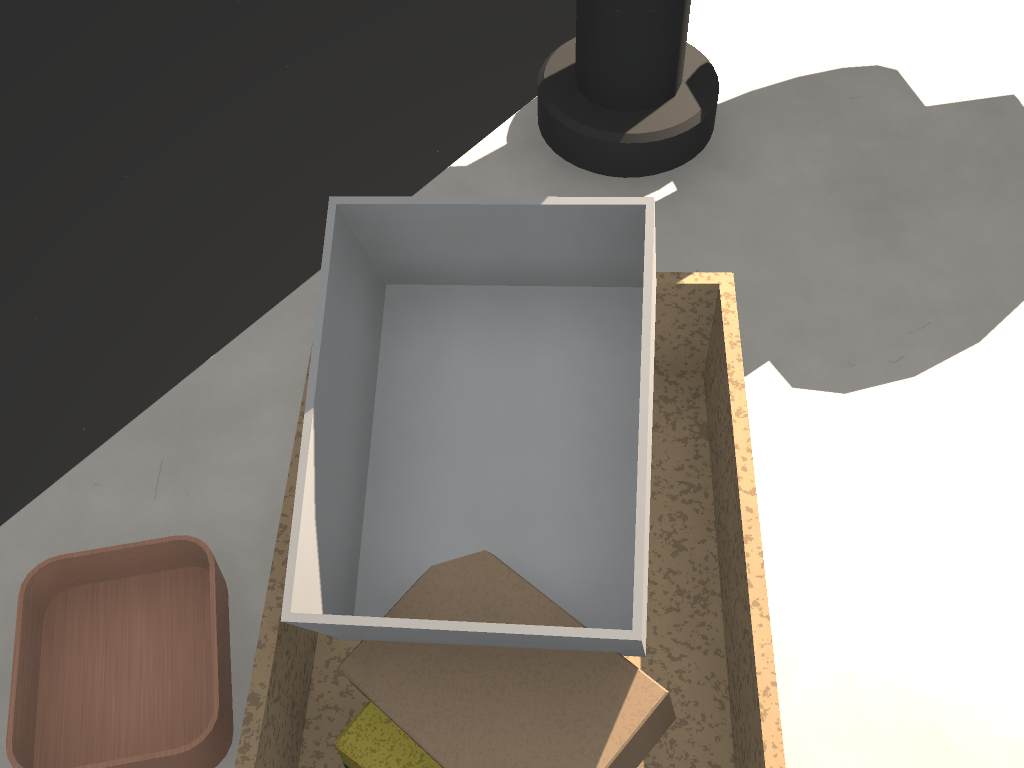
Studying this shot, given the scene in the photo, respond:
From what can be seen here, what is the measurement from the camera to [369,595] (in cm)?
49.0

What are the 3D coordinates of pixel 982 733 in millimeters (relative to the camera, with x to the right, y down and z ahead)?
(203, 151, 504)

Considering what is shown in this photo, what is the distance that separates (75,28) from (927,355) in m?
2.10

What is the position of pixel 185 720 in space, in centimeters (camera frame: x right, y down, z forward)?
(-14.3, 14.8, 51.3)

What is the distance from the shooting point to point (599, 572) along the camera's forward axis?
48.1 cm

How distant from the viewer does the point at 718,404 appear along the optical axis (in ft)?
1.84

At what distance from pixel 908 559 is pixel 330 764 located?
283 millimetres

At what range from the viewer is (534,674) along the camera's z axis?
457 millimetres

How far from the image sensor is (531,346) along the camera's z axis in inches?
20.18

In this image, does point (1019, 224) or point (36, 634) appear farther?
point (1019, 224)

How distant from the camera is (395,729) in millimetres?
481

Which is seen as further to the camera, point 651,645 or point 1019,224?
point 1019,224

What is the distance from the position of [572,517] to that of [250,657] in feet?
0.55

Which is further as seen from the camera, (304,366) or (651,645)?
(304,366)

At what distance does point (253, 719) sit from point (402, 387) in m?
0.15

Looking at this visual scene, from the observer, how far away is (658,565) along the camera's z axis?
55.4 centimetres

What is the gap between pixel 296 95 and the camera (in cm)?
215.8
